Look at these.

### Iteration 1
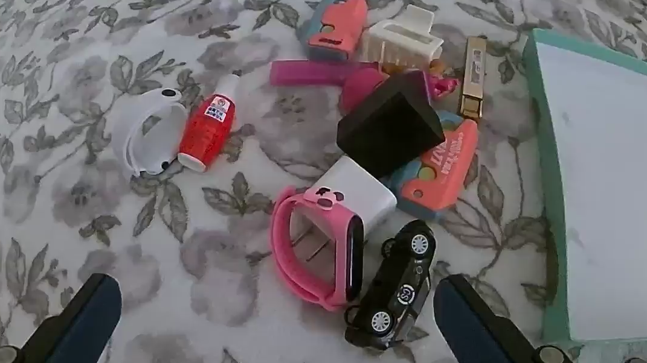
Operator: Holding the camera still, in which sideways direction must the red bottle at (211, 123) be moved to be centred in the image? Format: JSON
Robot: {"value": "right"}

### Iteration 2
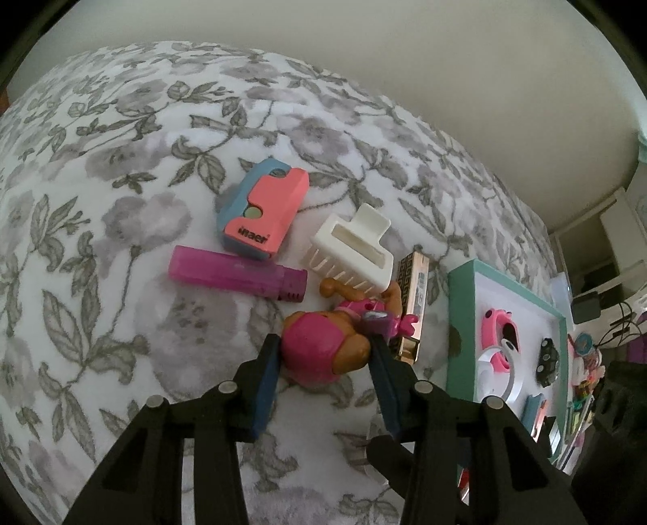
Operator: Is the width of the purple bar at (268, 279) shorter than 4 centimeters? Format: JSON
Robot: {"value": true}
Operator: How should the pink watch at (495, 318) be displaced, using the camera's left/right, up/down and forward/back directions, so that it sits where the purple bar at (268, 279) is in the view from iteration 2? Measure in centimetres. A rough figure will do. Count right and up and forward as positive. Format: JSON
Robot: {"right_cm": -19, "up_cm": 4, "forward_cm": -5}
